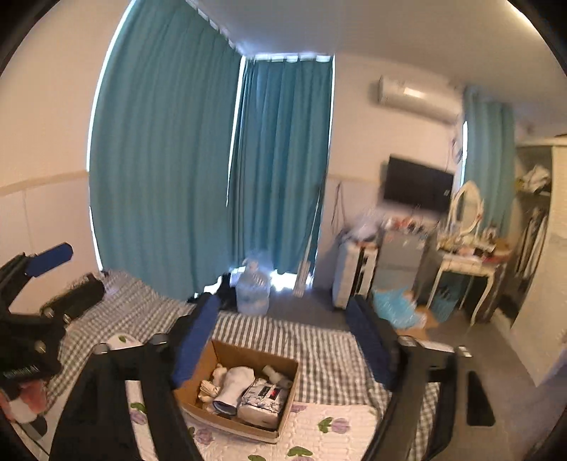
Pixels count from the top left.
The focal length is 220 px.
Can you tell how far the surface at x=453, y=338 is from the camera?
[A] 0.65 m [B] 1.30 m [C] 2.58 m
[B]
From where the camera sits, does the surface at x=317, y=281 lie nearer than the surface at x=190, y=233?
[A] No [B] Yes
[A]
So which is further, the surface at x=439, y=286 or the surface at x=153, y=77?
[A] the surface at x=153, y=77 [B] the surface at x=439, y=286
[B]
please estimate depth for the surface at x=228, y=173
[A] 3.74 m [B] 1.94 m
[B]
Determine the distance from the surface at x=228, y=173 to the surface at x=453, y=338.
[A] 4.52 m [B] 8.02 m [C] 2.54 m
[C]
